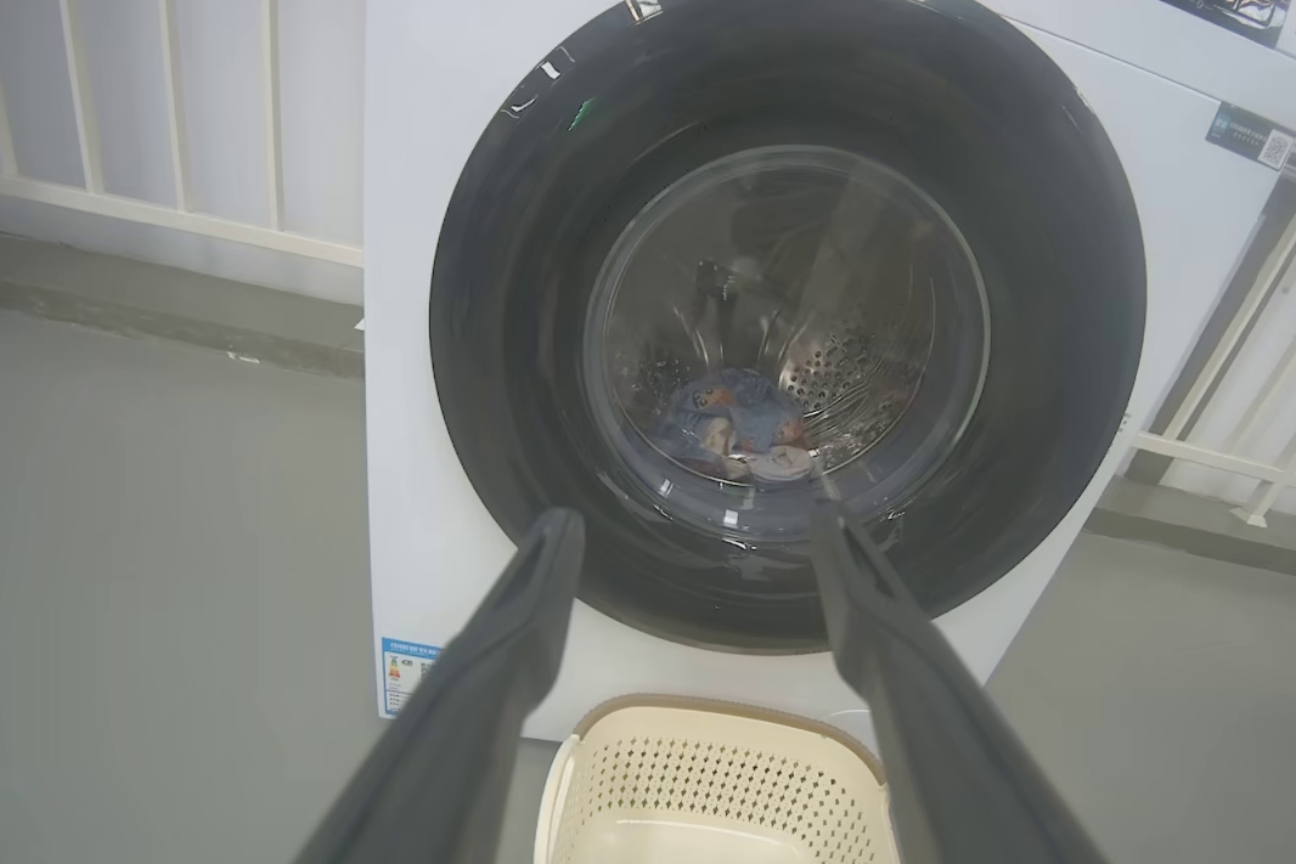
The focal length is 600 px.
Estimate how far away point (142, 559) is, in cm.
71.4
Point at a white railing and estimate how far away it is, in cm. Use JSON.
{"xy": [1282, 473], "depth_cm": 136.7}
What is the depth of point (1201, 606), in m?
1.222
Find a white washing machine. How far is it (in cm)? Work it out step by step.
Pixel: (806, 236)
Edge pixels: (367, 363), (1179, 363)
Size in pixels = 1179 - 367 = 812 px
Actual size ~ 59.9 cm
Distance = focal length * actual size / size in pixels = 600 * 59.9 / 812 = 44.3 cm
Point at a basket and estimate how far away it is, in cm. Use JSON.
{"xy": [693, 780], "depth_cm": 58.5}
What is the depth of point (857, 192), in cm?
39.6
